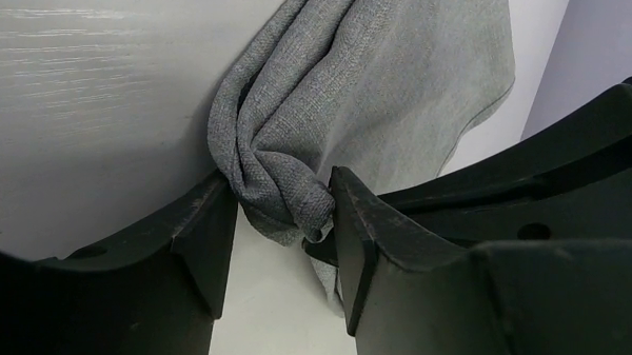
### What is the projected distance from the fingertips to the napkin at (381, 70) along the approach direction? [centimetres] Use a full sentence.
The napkin at (381, 70) lies ahead of the gripper tips, along the gripper axis, by 6 centimetres.

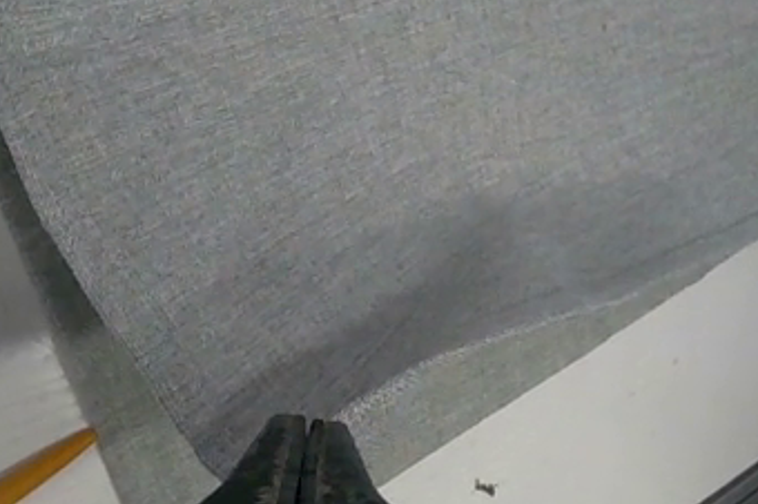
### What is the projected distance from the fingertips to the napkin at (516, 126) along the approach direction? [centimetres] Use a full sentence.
The napkin at (516, 126) lies ahead of the gripper tips, along the gripper axis, by 15 centimetres.

